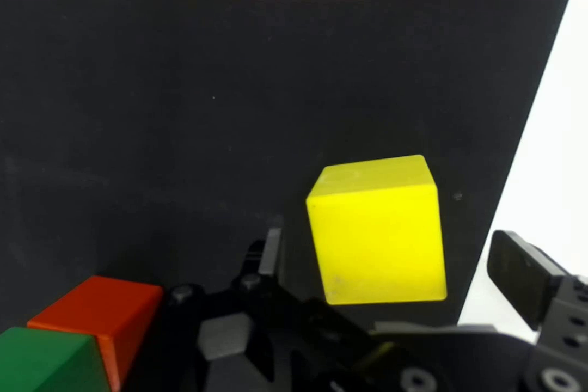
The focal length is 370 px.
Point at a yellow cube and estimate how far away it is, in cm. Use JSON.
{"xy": [379, 240], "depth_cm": 14.5}
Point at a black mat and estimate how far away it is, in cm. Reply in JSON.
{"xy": [160, 109], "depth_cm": 19.7}
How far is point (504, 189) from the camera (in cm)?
18.1
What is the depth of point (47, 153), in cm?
21.8
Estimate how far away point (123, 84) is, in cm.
19.6
